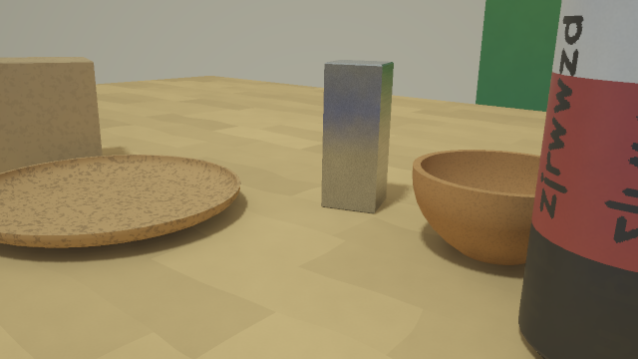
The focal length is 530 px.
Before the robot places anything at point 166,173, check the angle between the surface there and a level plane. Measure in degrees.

20

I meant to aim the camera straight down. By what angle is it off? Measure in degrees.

74

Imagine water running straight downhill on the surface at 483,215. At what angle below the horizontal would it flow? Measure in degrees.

80

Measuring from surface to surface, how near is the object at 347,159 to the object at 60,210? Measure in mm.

48

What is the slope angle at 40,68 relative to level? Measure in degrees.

89

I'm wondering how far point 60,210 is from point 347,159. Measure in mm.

162

